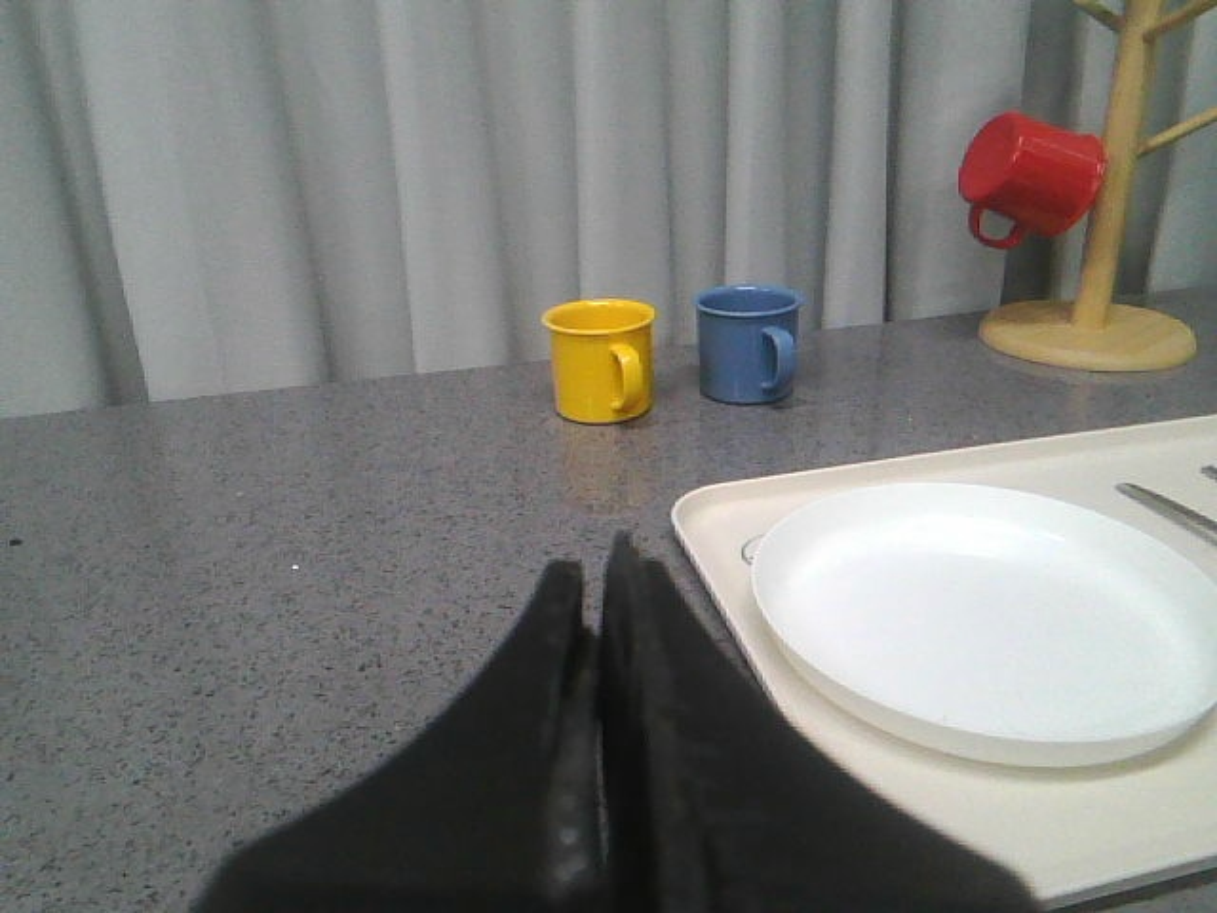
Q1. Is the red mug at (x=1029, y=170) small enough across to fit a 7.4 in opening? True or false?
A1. true

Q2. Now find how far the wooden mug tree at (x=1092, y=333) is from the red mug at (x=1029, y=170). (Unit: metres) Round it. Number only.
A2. 0.15

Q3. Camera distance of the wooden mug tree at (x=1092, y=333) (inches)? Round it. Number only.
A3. 29

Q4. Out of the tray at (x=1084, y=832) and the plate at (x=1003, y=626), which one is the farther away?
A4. plate

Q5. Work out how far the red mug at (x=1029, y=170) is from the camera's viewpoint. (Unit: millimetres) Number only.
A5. 659

